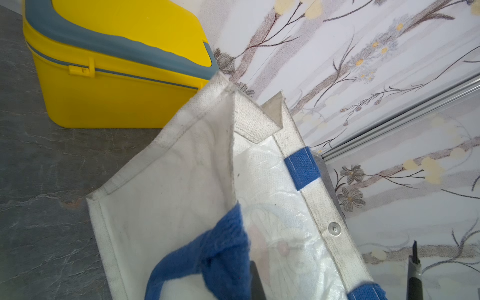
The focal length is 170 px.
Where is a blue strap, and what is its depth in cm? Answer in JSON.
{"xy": [302, 167], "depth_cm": 20.7}
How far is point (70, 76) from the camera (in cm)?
17.2
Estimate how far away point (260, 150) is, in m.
0.199
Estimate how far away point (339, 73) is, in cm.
50.7
